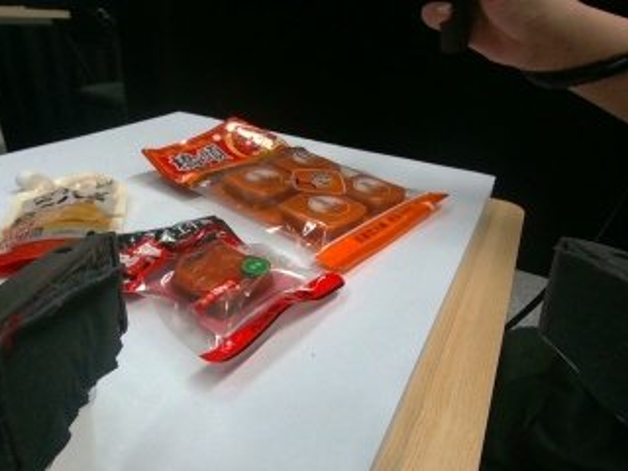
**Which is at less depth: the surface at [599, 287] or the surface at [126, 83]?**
The surface at [599, 287]

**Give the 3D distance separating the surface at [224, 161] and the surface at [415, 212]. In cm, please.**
20.5 cm

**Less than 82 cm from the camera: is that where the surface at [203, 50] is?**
No

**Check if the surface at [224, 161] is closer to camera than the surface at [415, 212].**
No

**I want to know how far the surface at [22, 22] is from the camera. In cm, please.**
115.3 cm

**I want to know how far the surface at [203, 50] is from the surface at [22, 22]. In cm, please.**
51.2 cm

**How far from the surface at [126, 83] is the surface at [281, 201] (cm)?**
133.7 cm

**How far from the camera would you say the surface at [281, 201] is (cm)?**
37.7 cm

